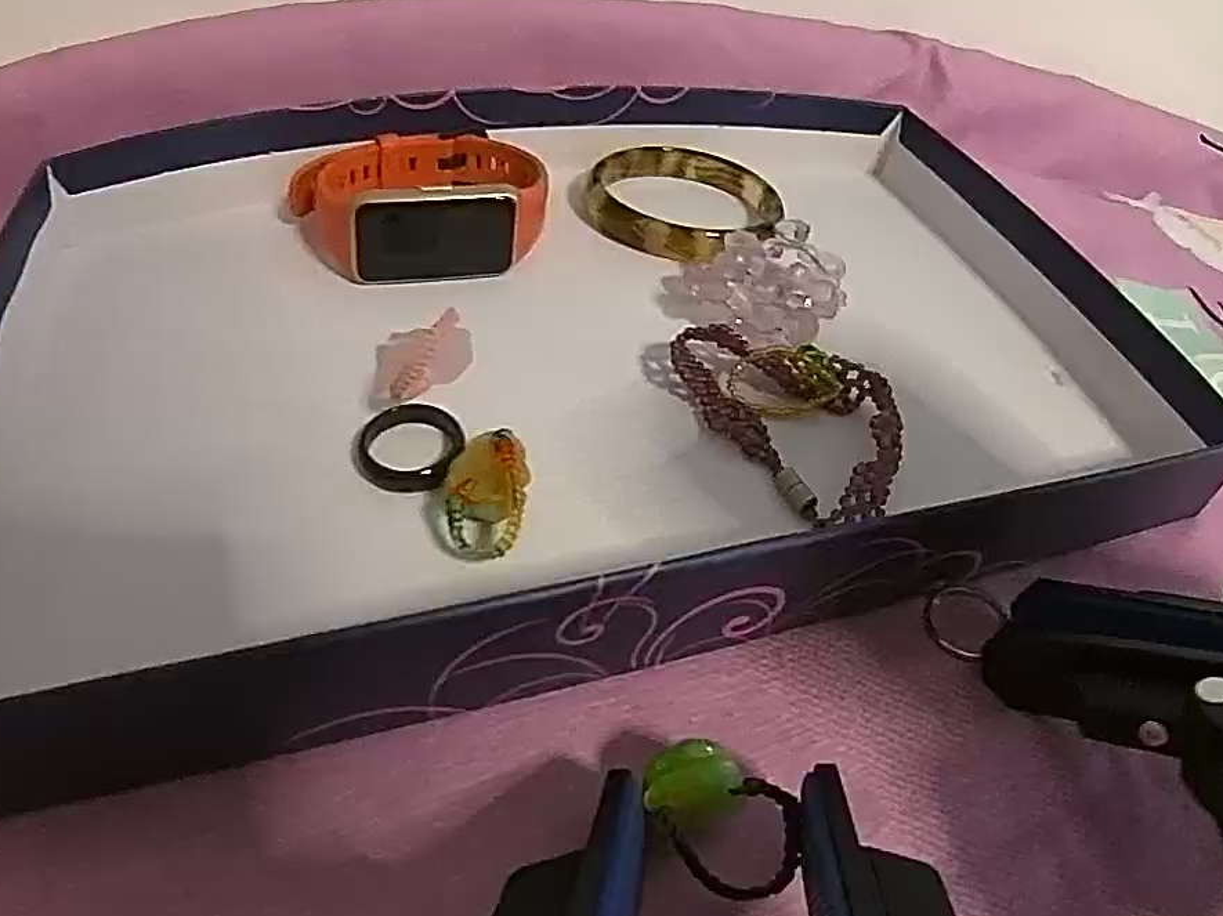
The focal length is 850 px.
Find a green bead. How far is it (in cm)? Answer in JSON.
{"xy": [697, 782], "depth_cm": 12.3}
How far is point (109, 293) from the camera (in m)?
0.174
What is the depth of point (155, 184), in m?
0.187
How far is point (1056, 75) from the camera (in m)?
0.384
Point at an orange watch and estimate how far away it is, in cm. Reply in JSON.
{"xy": [390, 207], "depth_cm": 18.1}
